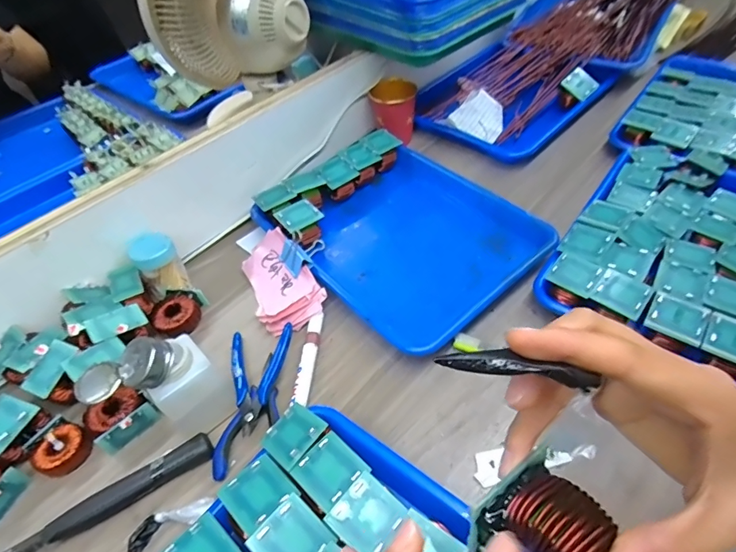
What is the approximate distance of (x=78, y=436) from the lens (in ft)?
1.391

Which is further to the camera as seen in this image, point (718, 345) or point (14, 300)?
point (14, 300)

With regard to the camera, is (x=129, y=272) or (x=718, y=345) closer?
(x=718, y=345)

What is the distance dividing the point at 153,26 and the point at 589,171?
65.1 centimetres

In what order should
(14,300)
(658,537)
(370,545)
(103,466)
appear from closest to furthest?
(658,537) → (370,545) → (103,466) → (14,300)

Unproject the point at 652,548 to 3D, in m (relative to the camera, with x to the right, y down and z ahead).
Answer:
(0.096, 0.092, 0.151)

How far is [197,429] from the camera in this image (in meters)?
0.423

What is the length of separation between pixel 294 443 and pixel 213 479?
9.4 centimetres

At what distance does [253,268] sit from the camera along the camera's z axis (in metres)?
0.557

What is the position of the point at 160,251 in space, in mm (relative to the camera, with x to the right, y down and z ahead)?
(-226, -27, 504)

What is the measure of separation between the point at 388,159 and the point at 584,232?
0.997ft

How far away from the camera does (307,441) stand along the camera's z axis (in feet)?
1.174

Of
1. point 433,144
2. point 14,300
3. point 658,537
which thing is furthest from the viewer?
point 433,144

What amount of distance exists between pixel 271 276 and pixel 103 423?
0.719ft

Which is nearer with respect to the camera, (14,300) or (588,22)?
(14,300)

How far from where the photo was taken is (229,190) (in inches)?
26.13

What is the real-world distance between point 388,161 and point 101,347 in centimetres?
44.1

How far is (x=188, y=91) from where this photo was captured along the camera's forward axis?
32.68 inches

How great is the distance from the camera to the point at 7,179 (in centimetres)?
74.9

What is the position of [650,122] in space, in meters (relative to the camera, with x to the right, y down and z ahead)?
(0.413, -0.225, 0.654)

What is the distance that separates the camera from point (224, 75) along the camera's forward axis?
66.7 cm

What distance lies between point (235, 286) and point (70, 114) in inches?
20.53

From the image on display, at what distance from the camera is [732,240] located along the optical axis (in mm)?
476
